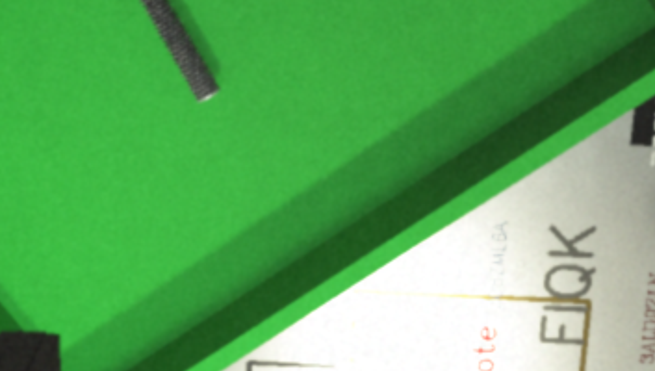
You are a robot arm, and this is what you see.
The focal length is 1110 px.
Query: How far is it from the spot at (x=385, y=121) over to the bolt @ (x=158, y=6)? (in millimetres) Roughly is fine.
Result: Just about 87 millimeters.
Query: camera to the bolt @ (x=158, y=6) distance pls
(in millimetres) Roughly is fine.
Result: 363 millimeters, roughly.
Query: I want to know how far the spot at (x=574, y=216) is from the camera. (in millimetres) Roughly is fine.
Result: It's about 398 millimeters away.
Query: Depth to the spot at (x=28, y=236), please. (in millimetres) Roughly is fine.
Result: 404 millimeters.
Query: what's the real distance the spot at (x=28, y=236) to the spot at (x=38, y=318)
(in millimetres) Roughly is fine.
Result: Close to 32 millimeters.
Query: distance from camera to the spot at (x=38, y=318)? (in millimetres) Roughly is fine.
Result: Looks like 414 millimeters.
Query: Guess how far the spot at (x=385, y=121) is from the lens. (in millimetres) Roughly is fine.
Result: Approximately 386 millimeters.
